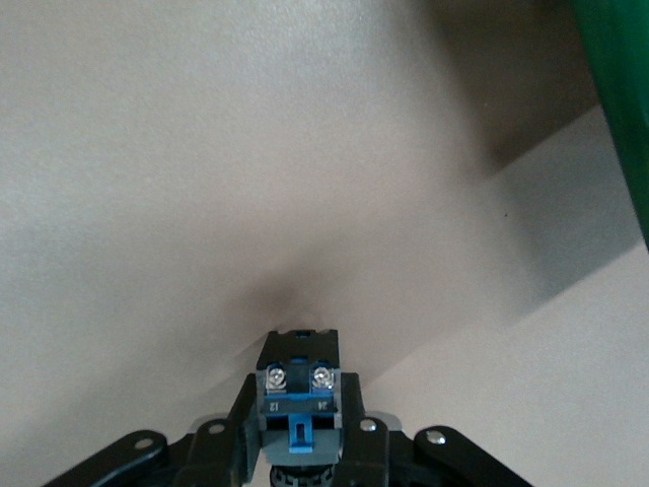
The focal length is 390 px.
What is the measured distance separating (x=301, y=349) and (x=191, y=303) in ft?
0.16

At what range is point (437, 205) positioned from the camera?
0.537 ft

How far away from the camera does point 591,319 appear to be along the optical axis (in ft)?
0.64

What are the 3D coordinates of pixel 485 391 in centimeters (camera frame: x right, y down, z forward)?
(7.9, 7.2, 19.6)

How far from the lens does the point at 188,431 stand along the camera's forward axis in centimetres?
16.9

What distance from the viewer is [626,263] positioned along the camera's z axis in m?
0.19

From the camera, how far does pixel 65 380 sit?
15.3cm

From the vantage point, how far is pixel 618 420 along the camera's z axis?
0.22 metres

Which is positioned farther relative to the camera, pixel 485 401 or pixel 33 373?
pixel 485 401

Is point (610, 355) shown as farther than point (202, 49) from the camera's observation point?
Yes

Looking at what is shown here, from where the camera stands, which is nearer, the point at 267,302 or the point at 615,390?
the point at 267,302

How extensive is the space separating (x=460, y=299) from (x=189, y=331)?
0.12m

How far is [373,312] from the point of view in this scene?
172 millimetres

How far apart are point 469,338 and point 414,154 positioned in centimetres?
9.1

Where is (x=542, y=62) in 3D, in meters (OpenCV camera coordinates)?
(0.085, -0.073, 0.154)

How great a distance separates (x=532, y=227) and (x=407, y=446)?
11.4 centimetres

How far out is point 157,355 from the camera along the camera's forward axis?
158 mm
